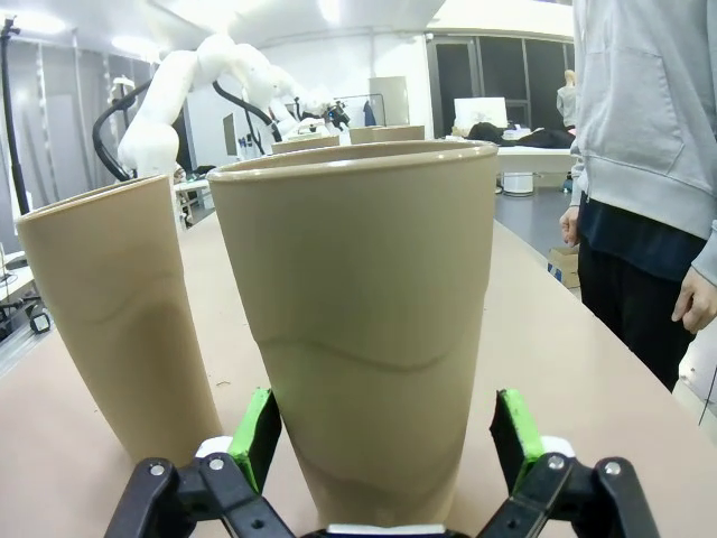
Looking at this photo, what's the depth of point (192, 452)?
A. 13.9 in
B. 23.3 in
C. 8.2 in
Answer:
C. 8.2 in
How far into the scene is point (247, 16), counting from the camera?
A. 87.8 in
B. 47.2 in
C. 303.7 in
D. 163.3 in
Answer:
D. 163.3 in
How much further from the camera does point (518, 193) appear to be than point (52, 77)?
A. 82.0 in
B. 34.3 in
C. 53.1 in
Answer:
A. 82.0 in
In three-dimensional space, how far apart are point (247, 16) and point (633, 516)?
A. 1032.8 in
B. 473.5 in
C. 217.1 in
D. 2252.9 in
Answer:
C. 217.1 in
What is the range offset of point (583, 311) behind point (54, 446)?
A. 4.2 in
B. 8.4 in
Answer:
A. 4.2 in
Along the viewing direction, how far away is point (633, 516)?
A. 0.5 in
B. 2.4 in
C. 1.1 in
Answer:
B. 2.4 in
